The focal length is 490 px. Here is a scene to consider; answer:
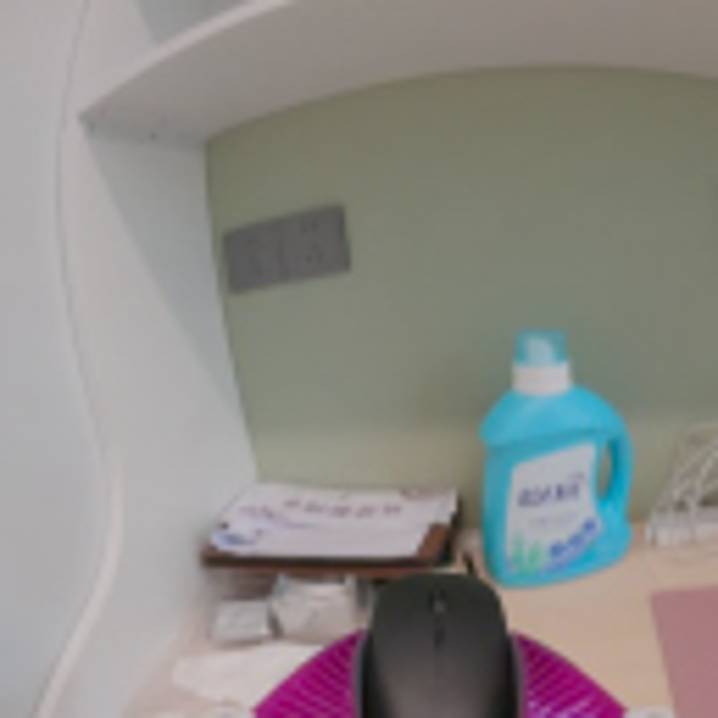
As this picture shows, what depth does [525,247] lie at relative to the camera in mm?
539

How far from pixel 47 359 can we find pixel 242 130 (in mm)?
398

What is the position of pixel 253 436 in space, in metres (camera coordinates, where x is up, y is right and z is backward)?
(-0.108, -0.157, -0.698)

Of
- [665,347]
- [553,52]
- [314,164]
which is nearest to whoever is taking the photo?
[553,52]

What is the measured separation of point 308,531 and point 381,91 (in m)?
0.545

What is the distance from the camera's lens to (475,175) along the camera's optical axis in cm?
54.0

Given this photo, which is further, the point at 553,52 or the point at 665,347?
the point at 665,347

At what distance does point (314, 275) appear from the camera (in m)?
0.624

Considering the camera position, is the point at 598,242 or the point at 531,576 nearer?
the point at 531,576

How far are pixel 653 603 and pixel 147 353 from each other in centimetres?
62.1

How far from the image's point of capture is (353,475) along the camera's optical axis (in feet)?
2.173

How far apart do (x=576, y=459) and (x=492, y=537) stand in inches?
4.95

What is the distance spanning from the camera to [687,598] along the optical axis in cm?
38.4

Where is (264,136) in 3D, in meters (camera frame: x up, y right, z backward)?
(0.308, -0.136, -0.605)

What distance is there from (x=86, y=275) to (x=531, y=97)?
52.4 cm

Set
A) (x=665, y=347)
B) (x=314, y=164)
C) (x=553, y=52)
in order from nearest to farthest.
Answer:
(x=553, y=52), (x=665, y=347), (x=314, y=164)

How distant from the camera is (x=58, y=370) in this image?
407mm

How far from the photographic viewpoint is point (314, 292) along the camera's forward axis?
628 mm

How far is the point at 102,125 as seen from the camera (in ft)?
1.451

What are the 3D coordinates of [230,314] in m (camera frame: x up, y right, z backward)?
(0.068, -0.180, -0.670)

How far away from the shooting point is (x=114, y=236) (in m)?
0.477

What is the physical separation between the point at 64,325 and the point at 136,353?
0.339 ft

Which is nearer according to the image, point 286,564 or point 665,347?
point 286,564
